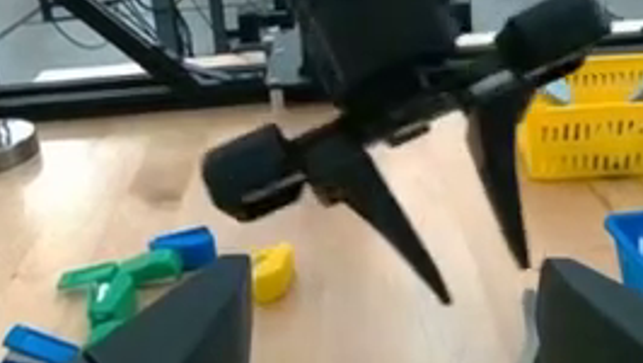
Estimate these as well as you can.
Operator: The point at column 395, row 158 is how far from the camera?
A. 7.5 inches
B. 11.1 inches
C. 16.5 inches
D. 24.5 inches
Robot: D. 24.5 inches
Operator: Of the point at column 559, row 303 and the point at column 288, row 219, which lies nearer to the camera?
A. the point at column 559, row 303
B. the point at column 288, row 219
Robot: A. the point at column 559, row 303
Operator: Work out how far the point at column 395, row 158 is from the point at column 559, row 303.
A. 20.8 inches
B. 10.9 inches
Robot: A. 20.8 inches
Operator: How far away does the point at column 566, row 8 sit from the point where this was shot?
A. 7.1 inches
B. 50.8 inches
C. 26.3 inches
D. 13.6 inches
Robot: D. 13.6 inches
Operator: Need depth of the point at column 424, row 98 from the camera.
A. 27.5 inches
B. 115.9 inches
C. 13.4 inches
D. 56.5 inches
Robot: C. 13.4 inches
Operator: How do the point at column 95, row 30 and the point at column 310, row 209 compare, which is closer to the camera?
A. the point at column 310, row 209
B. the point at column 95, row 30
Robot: A. the point at column 310, row 209
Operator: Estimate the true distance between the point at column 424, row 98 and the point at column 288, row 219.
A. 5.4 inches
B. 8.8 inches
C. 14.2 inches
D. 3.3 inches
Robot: B. 8.8 inches
